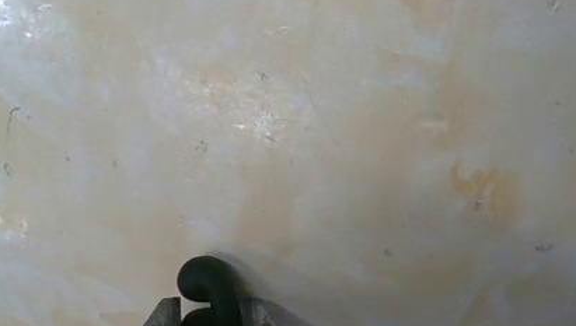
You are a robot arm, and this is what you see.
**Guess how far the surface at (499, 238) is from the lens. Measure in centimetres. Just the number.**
12.5

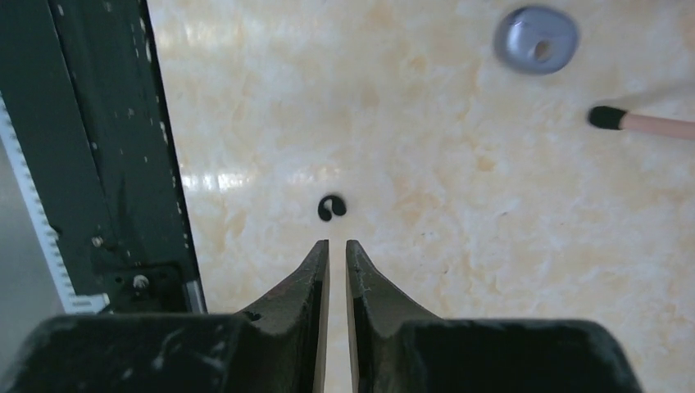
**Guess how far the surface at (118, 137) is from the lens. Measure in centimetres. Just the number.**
29.4

